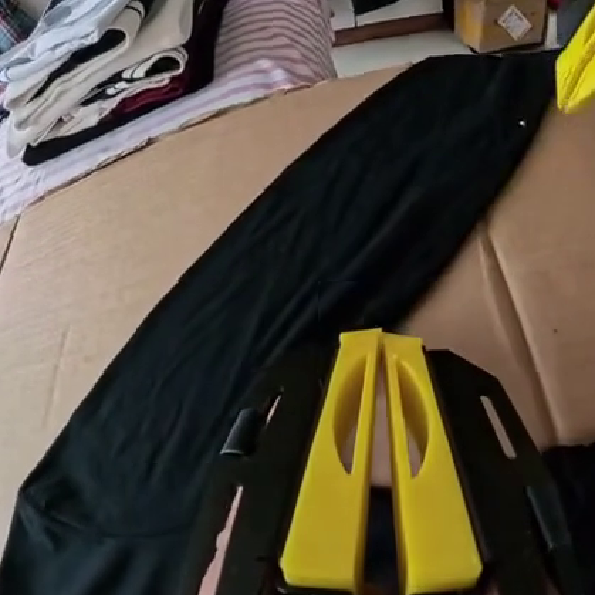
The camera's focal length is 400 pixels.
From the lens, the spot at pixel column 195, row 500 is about twenty-one centimetres away.
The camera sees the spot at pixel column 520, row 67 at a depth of thirty centimetres.
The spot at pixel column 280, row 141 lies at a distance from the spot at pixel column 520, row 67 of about twenty-three centimetres.
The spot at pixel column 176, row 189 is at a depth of thirty-five centimetres.
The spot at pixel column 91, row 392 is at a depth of twenty-eight centimetres.
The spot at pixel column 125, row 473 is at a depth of twenty-four centimetres.
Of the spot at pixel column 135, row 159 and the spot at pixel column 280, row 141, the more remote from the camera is the spot at pixel column 135, row 159.
